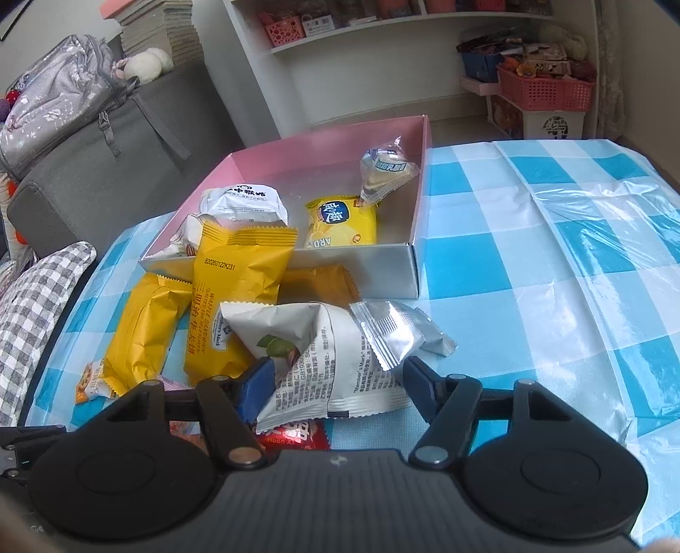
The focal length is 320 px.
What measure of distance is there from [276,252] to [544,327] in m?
0.160

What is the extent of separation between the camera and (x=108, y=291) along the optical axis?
0.330m

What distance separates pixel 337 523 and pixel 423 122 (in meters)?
0.321

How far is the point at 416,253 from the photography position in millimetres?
168

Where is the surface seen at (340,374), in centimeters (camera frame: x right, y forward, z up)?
(0.1, 13.1, -3.6)

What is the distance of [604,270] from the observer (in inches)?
6.32

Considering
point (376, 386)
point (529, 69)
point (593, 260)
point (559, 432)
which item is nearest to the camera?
point (559, 432)

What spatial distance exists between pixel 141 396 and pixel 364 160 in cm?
25.8

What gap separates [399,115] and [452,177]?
39.49 inches

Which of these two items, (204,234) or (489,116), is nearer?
(204,234)

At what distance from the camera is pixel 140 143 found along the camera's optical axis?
55.3 cm

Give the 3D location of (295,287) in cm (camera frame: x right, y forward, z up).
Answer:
(-2.5, 18.8, 0.2)

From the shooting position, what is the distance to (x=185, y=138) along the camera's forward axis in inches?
28.23

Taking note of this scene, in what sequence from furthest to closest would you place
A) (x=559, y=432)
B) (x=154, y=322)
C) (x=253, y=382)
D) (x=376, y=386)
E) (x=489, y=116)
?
(x=489, y=116)
(x=154, y=322)
(x=376, y=386)
(x=253, y=382)
(x=559, y=432)

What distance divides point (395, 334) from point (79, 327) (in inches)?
15.37

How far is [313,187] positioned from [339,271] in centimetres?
17.4

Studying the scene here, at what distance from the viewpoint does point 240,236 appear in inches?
7.20

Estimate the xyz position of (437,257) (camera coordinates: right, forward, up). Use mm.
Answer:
(71, 214, 23)

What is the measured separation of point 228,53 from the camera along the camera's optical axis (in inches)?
32.98

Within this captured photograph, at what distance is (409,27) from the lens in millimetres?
808

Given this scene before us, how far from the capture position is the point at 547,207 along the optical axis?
21.1cm

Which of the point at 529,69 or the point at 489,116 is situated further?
the point at 489,116
